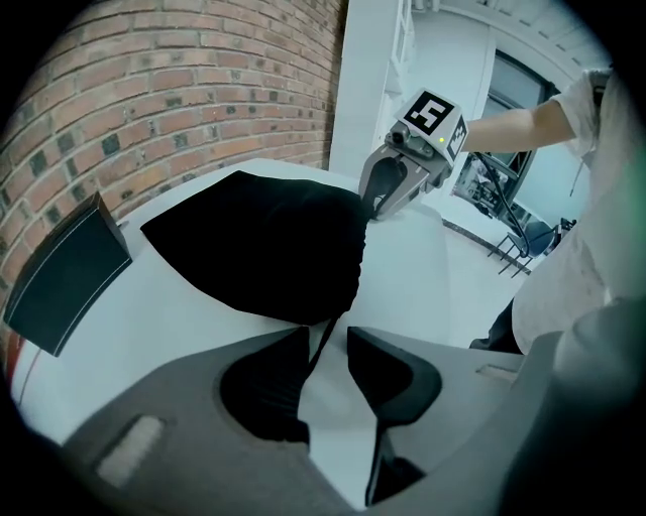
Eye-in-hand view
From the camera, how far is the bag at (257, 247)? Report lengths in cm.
16.2 centimetres.

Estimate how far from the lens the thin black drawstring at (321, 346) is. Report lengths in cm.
10.5 centimetres.

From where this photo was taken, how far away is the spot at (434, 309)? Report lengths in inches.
5.2 inches.

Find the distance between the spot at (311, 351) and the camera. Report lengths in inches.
4.0 inches.

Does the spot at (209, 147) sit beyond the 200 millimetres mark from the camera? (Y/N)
Y.

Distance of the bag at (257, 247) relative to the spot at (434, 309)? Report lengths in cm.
20.1 centimetres.

